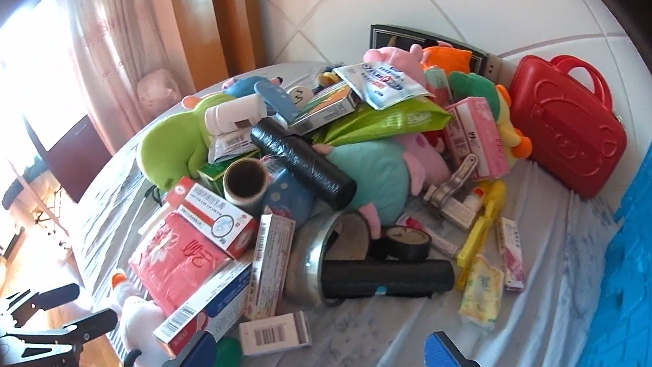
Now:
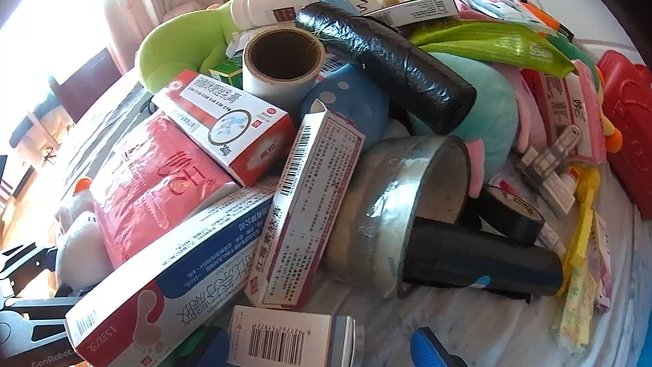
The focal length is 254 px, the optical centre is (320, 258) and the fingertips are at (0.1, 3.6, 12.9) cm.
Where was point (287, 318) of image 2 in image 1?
[271, 320]
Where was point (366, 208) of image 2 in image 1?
[300, 261]
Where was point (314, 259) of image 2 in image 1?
[278, 292]
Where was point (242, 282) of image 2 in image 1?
[243, 308]
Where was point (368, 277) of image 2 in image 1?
[307, 298]
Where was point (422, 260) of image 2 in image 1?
[336, 284]
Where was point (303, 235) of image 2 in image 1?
[271, 280]
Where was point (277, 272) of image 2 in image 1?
[260, 300]
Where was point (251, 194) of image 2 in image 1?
[241, 262]
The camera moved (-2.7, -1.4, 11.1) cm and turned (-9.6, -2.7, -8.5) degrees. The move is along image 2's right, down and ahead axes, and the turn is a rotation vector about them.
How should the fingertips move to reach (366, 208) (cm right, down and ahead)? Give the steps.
Same point in image 1: (300, 261)
Lens distortion: small
Without the rotation = (300, 261) rotated by (9.6, 2.7, 8.5) degrees = (315, 216)
Shift in x = 315 − 366 = -51 px
Pixels from centre = 315 − 320 = -5 px
Depth = (focal length × move right − pixels from centre × move ahead) ÷ shift = (254 × (-2.7) − (-5) × 11.1) ÷ (-51) = (-685.8 − (-55.5)) ÷ (-51) = -630.3 ÷ (-51) = 12.4 cm
Right of the camera = (x − centre x) × depth ÷ focal length = (366 − 320) × 12.4 ÷ 254 = 2.2 cm
Down from the camera = (y − centre y) × depth ÷ focal length = (208 − 258) × 12.4 ÷ 254 = -2.4 cm
From the fingertips = (right, down, depth) − fingertips = (2.2, -2.4, 12.4) − (0.1, 3.6, 12.9) = (2.1, -6.0, -0.5) cm
Between the fingers? no
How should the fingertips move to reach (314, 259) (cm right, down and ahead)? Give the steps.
Same point in image 1: (278, 292)
Lens distortion: too large to triangulate
Depth ≈ 12.5 cm
Right of the camera = (x − centre x) × depth ÷ focal length = (314 − 320) × 12.5 ÷ 254 = -0.3 cm
Down from the camera = (y − centre y) × depth ÷ focal length = (259 − 258) × 12.5 ÷ 254 = 0.0 cm
From the fingertips = (right, down, depth) − fingertips = (-0.3, 0.0, 12.5) − (0.1, 3.6, 12.9) = (-0.4, -3.6, -0.4) cm
Between the fingers? no
